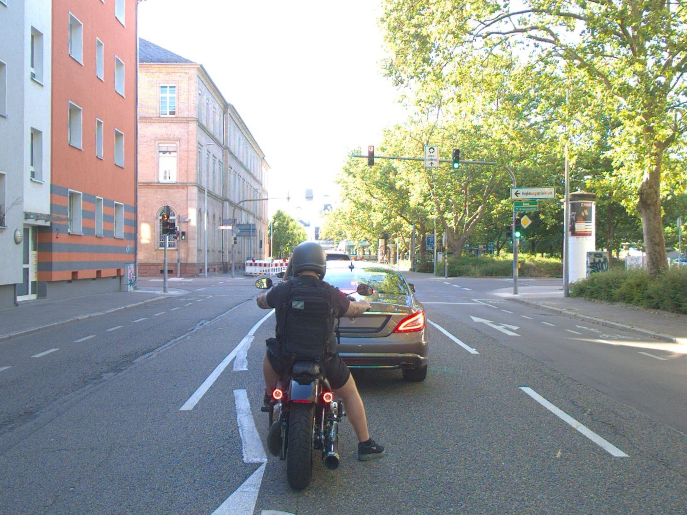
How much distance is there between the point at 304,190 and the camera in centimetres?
5189

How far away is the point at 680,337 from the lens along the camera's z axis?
14183mm

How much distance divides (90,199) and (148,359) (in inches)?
624

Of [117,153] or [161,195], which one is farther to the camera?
[161,195]

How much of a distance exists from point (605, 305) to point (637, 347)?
899cm

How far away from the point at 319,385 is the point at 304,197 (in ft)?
156

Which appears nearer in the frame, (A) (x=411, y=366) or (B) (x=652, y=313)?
(A) (x=411, y=366)

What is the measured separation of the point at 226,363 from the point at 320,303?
5781 mm

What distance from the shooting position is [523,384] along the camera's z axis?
8.78 m

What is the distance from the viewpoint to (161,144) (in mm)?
48172

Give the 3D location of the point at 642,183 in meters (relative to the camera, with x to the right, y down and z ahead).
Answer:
(8.83, -2.07, 21.19)

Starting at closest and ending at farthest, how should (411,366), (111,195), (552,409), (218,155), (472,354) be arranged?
(552,409) → (411,366) → (472,354) → (111,195) → (218,155)

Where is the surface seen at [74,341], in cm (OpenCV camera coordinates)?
(-498, 149, 1331)

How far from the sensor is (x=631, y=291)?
21.3m

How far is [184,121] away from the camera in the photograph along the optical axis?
158 ft

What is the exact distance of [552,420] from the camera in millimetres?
6875

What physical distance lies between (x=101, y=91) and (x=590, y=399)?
22973 mm

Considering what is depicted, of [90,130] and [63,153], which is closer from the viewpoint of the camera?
[63,153]

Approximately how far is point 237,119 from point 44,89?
4451cm

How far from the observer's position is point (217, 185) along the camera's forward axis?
57.4 m

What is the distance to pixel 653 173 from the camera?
21009mm

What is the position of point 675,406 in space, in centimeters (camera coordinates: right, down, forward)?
(354, 152, 768)

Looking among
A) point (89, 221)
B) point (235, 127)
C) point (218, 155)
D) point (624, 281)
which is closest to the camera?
point (624, 281)
